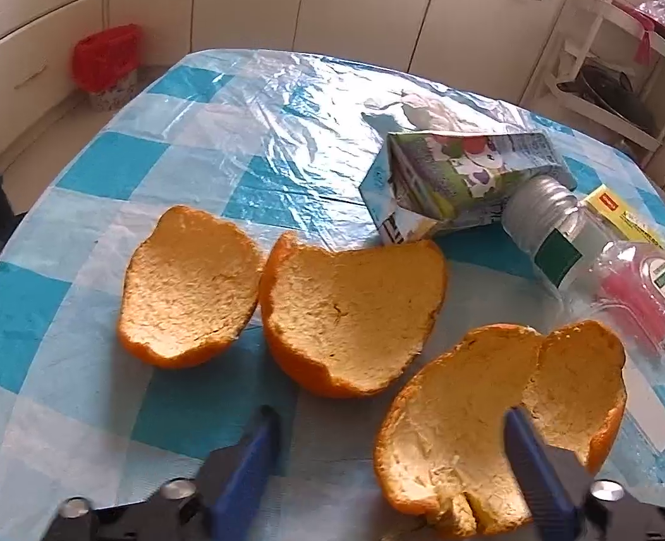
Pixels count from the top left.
Is pixel (615,205) or pixel (478,490) the nearer one?
Pixel (478,490) is closer.
Quick one: depth of pixel (232,162), in millimetres?
Around 214 millimeters.
I want the one farther from the camera, pixel (241,210) or pixel (629,160).
The more distant is pixel (629,160).
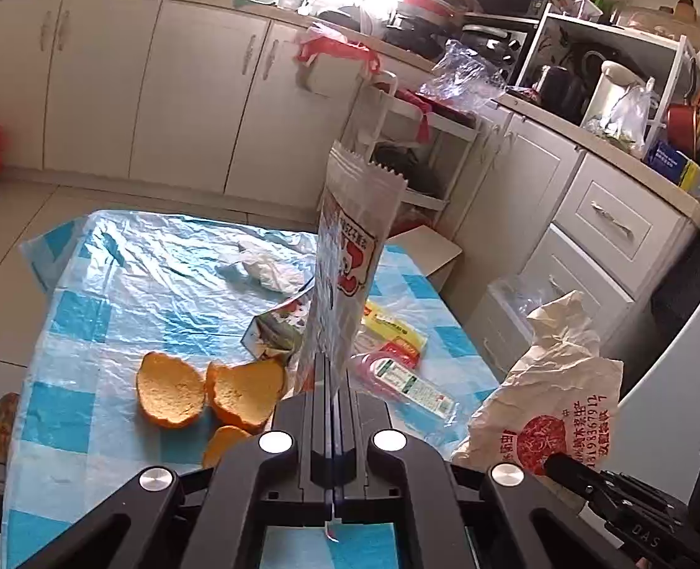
Is pixel (169,228) or pixel (80,367) the nearer one?
Pixel (80,367) is closer.
Quick one: depth of pixel (155,124), in millimetres?
Around 1088 millimeters.
I want the one farther from the camera, pixel (424,102) or pixel (322,568).
The more distant is pixel (424,102).
